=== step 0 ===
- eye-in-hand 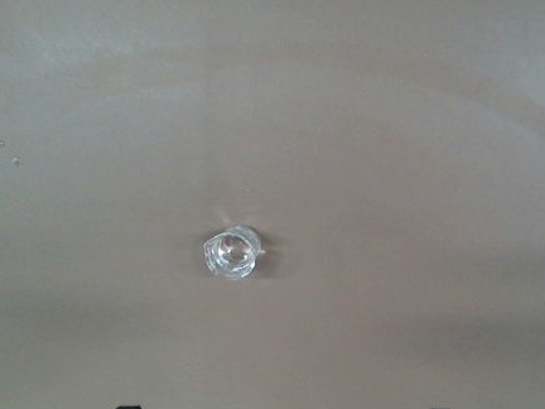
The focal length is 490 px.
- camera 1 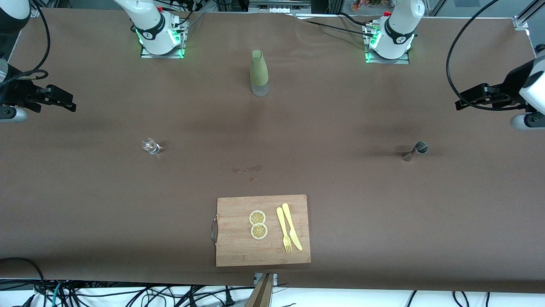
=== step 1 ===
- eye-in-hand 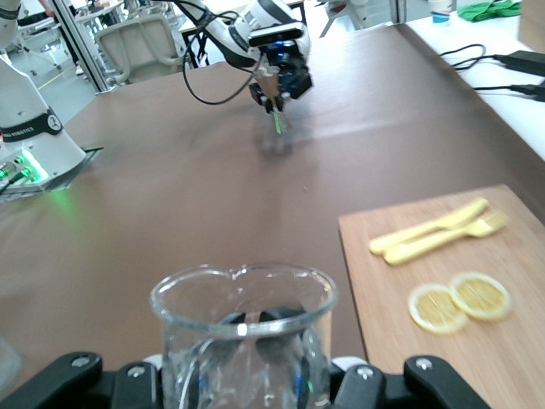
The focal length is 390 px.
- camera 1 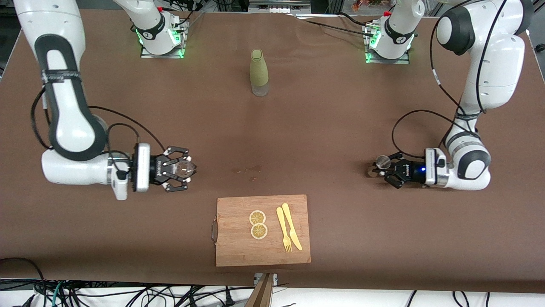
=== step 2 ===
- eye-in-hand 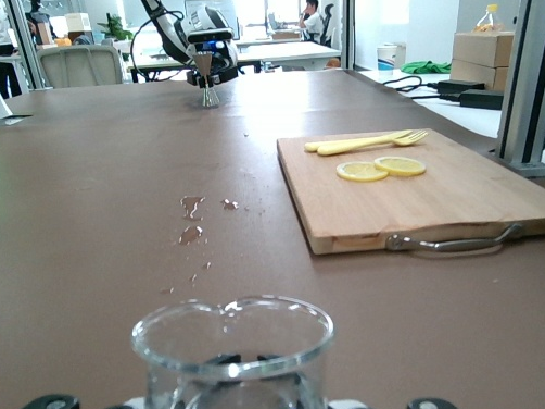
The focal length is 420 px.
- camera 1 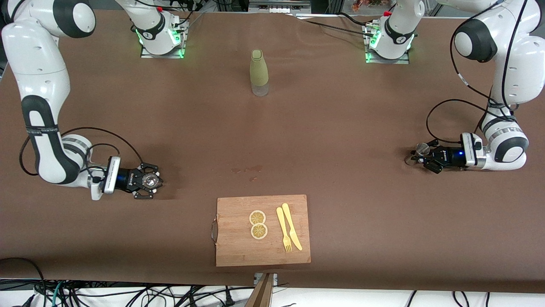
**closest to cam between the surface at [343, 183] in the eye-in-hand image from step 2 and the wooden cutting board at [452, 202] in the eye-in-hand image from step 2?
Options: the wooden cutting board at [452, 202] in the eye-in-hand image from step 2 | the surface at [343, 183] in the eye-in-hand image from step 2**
the wooden cutting board at [452, 202] in the eye-in-hand image from step 2

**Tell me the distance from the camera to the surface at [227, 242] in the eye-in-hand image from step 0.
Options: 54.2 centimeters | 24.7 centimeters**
54.2 centimeters

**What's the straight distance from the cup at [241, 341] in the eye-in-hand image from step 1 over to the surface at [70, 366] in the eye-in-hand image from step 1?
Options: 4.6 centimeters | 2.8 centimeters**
4.6 centimeters

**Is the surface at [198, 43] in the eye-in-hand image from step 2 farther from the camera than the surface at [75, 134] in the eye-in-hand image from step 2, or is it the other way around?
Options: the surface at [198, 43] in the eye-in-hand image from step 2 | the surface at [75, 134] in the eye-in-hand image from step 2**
the surface at [198, 43] in the eye-in-hand image from step 2

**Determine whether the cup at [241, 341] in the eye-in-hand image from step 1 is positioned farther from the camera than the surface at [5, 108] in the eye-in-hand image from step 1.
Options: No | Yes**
No

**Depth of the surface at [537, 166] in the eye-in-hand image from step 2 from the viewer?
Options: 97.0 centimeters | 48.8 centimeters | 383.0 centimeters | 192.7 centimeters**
48.8 centimeters

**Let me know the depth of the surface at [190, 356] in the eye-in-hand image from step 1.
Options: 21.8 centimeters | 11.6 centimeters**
11.6 centimeters

